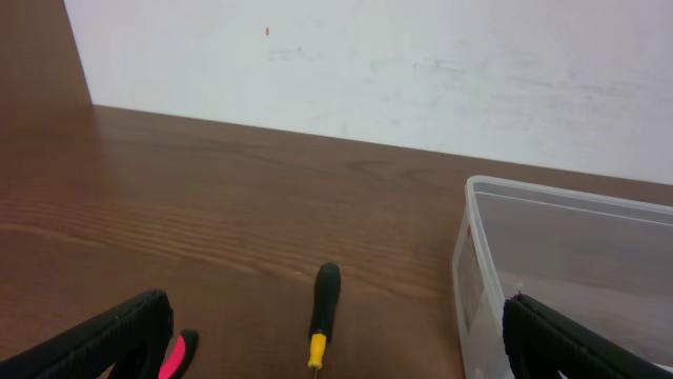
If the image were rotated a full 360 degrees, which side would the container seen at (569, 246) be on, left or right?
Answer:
Right
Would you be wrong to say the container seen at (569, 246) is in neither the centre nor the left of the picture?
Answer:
No
